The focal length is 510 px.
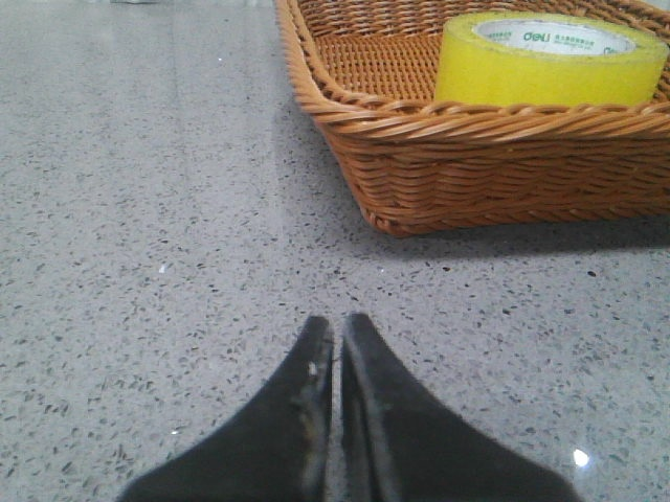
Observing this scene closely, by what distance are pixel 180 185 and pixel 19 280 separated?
0.275 ft

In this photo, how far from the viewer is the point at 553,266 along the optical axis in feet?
0.69

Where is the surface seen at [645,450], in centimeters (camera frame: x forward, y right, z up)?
(14.5, 8.6, -6.1)

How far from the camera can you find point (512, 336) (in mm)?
178

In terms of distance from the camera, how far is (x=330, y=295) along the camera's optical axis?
192 mm

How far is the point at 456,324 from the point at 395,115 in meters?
0.08

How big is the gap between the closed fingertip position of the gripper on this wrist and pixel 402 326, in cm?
6.9

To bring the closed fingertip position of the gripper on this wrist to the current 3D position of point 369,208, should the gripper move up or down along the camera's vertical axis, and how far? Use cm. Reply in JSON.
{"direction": "up", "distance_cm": 4.2}

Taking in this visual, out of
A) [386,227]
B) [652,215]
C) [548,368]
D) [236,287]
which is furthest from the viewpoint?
[652,215]

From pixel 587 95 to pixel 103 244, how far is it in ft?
0.72

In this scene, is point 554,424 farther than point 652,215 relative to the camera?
No

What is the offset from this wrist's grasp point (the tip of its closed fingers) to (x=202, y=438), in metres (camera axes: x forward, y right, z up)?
(0.027, -0.036, -0.025)

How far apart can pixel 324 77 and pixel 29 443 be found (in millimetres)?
146

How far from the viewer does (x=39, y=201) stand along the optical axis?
0.24 meters

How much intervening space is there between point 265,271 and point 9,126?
0.674 feet

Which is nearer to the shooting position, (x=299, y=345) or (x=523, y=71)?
(x=299, y=345)

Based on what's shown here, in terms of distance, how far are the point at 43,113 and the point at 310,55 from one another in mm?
198

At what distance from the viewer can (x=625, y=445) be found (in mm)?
146

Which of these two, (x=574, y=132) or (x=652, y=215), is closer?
(x=574, y=132)

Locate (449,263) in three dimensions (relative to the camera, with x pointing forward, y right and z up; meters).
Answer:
(0.211, 0.047, -0.014)

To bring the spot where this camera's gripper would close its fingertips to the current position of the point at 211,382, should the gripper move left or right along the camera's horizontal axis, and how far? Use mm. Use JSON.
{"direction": "left", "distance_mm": 38}

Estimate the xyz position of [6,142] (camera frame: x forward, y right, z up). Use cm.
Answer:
(28.6, -18.0, 4.8)

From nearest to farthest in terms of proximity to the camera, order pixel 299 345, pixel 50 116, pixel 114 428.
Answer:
pixel 299 345 → pixel 114 428 → pixel 50 116

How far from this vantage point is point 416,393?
0.257ft

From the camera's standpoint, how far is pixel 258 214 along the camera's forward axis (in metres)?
0.23

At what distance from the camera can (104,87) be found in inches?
14.14

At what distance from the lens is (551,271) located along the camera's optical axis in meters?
0.21
